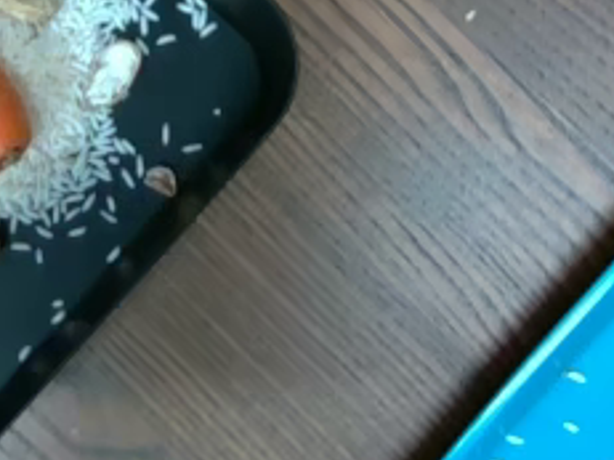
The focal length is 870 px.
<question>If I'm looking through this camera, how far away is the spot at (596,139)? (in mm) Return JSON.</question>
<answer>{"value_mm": 276}</answer>
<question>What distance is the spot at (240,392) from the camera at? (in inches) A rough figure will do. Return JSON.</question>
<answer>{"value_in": 11}</answer>
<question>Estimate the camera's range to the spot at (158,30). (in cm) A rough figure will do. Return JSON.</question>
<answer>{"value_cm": 26}</answer>
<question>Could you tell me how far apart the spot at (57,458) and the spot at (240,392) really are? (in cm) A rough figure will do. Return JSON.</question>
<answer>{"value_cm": 7}</answer>
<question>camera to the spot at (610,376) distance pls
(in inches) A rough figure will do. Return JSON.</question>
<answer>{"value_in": 11}</answer>
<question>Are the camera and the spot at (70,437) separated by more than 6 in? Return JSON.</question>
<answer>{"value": true}</answer>
